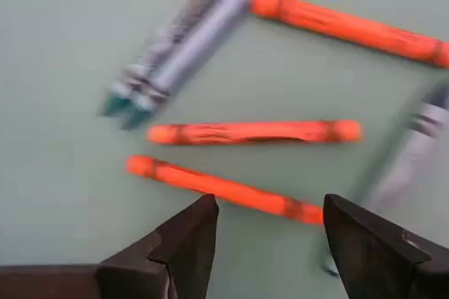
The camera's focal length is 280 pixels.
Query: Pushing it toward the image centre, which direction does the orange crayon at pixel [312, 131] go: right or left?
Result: left
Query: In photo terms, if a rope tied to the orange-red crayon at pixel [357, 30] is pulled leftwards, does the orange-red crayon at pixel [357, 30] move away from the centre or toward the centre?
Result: toward the centre
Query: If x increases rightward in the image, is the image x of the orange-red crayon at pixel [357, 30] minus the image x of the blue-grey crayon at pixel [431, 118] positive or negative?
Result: negative
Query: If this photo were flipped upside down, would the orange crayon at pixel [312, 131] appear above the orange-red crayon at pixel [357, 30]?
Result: yes
